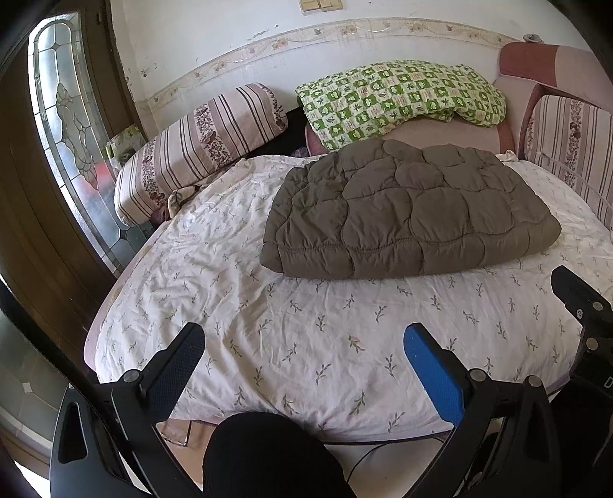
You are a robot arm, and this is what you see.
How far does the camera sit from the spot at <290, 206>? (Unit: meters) Looks like 0.398 m.
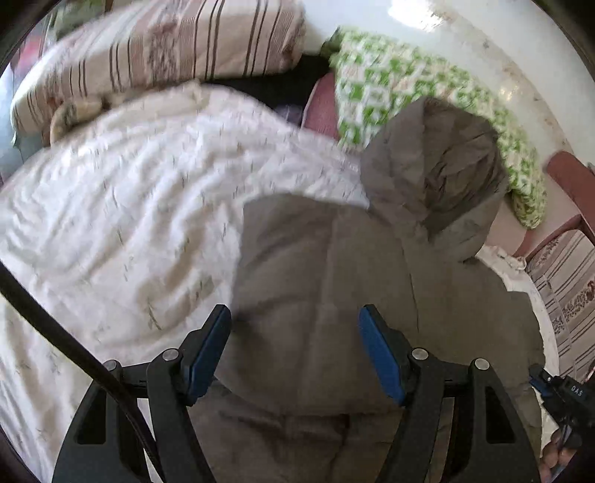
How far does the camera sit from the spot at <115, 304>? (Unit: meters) Looks like 0.137 m.
